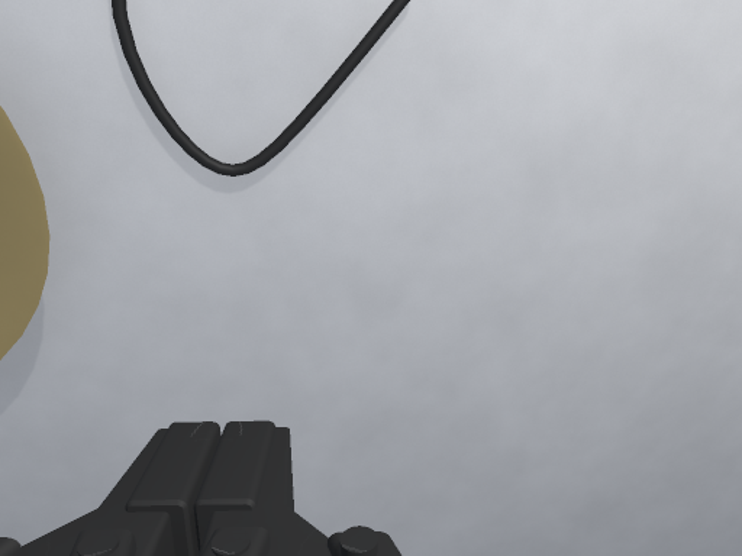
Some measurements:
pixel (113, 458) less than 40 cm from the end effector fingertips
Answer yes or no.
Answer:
yes
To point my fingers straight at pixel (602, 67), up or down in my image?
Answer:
up
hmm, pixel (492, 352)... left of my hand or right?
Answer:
right
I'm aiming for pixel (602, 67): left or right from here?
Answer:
right
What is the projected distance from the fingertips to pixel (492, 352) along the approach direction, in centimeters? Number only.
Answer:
25.1
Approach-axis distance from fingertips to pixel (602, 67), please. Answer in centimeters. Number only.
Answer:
23.0
